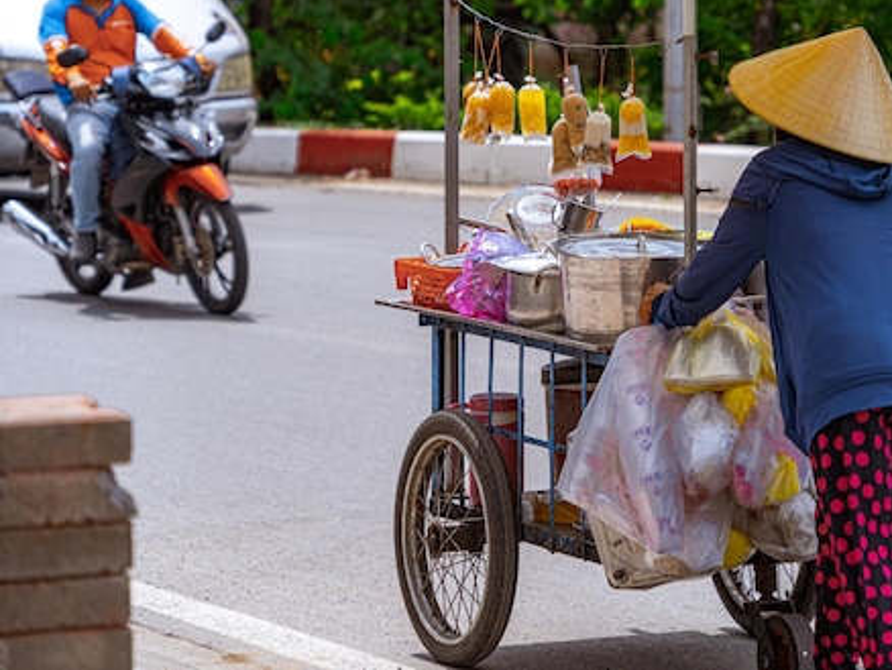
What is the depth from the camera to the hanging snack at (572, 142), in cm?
1116.2
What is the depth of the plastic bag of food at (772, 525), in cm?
976.7
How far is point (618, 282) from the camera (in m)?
10.21
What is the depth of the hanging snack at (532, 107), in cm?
1144.1
